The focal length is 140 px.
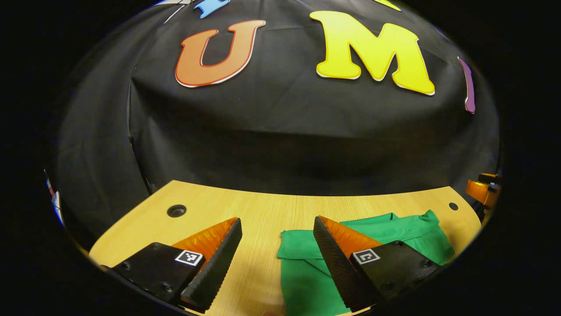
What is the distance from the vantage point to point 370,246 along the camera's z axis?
7.0cm

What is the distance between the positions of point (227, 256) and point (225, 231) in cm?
2.7

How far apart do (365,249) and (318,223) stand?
0.062 meters

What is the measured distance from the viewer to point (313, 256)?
0.633ft

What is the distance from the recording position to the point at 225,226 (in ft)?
0.359

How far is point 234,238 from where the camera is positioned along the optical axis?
103 millimetres

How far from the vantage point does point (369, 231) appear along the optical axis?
218 mm

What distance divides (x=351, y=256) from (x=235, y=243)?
0.097 meters

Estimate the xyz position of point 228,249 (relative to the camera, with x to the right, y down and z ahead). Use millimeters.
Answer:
(-41, 80, 84)

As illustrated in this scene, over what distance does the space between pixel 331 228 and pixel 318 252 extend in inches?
6.14

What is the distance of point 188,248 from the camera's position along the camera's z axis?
6.6cm

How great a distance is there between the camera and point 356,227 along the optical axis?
23.6cm

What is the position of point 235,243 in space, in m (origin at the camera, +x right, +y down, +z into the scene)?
(-0.041, 0.086, 0.101)

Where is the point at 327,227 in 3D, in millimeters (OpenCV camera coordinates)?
(44, 72, 113)

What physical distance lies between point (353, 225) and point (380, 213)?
12.1 centimetres

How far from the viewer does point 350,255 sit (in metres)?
0.066

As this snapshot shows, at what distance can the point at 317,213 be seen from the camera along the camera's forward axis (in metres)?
0.309
